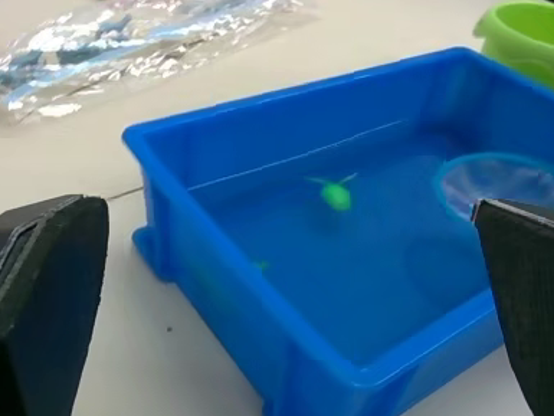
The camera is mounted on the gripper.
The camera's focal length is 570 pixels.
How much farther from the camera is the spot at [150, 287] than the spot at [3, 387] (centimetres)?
~26.0 cm
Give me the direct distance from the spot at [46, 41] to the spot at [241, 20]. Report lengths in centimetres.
~20.2 cm
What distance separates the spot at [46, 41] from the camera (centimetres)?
~50.9 cm
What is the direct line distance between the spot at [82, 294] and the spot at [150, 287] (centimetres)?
~24.4 cm
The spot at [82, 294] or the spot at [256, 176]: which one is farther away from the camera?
the spot at [256, 176]
